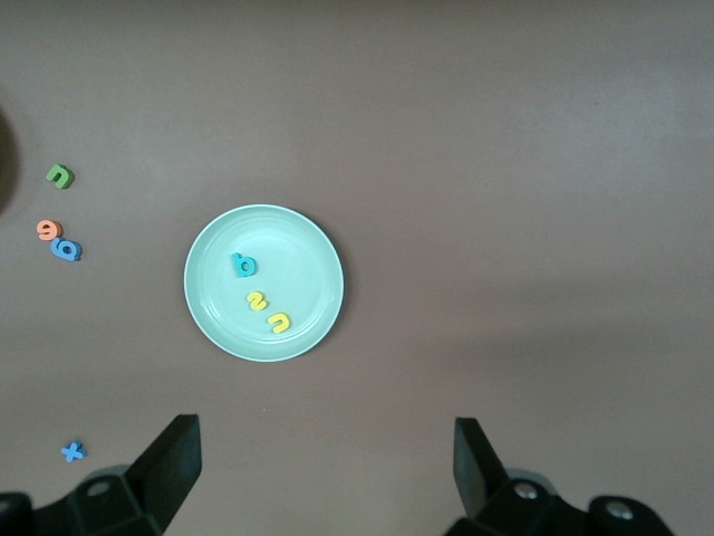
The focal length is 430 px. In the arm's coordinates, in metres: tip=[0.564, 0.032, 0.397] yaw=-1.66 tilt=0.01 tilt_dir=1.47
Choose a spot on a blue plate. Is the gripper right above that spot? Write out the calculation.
Blue plate: pixel (298, 281)
Where the gripper would land: (351, 280)
Gap right in the picture ~ -0.068 m
Gap up in the picture ~ 0.000 m
Picture right, in the arm's axes = (cos(yaw), sin(yaw)) = (cos(-1.66), sin(-1.66)) = (-0.089, -0.996)
Picture up, in the arm's axes = (-sin(yaw), cos(yaw)) = (0.996, -0.089)
Move = gap right * picture right + gap up * picture up = -0.068 * (-0.089, -0.996) + 0.000 * (0.996, -0.089) = (0.006, 0.068) m
Goal = tip + move = (0.564, 0.032) + (0.006, 0.068) = (0.570, 0.100) m
Length of the move = sqrt(0.006**2 + 0.068**2) = 0.068 m
Lined up (within 0.02 m)? 0.068 >= 0.02, so no
